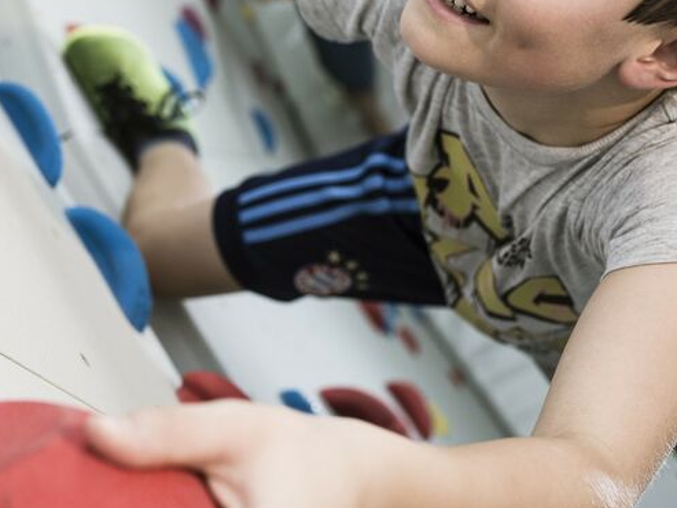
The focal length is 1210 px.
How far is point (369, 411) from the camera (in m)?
1.186
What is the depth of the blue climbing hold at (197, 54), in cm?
167.9
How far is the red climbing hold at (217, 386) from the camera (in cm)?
91.1
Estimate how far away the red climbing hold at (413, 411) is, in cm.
136.7
